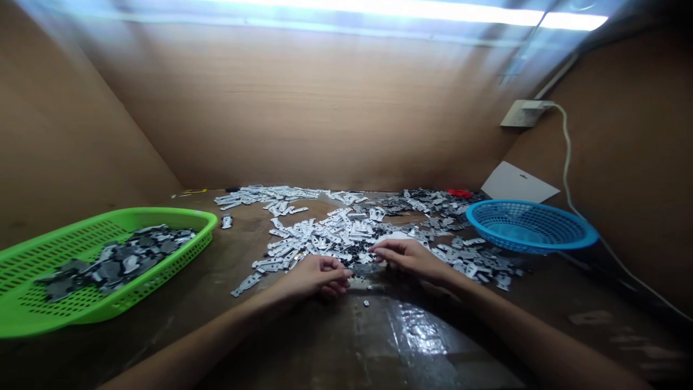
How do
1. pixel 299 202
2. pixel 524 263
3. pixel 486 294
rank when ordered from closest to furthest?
pixel 486 294, pixel 524 263, pixel 299 202

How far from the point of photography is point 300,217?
20.66 inches

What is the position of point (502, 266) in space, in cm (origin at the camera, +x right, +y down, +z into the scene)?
(32.6, 20.6, 36.3)

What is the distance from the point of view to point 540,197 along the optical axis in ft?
1.668

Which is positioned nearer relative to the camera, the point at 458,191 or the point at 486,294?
the point at 486,294

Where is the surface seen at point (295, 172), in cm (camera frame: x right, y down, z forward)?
(-20.4, -10.3, 63.4)

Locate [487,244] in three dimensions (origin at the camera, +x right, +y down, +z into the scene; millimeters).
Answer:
(358, 178, 444)

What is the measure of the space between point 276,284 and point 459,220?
53.6cm

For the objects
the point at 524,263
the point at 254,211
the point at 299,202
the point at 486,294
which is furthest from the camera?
the point at 299,202

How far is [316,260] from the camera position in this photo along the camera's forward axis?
11.65 inches

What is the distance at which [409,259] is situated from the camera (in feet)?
0.929

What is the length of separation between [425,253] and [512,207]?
17.10 inches

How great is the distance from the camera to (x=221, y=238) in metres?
0.434

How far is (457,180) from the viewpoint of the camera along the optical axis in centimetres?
69.3

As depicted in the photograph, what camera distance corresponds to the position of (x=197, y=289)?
313 mm

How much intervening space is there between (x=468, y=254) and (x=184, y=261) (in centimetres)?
61.6

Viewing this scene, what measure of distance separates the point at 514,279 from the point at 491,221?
9.30 inches

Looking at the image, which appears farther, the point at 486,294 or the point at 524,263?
the point at 524,263

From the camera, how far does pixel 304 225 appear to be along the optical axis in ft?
1.563

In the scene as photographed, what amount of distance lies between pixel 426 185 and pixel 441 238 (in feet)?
1.078

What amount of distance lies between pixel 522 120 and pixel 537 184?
0.861 feet

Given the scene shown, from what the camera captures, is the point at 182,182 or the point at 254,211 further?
the point at 182,182

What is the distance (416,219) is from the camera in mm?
538
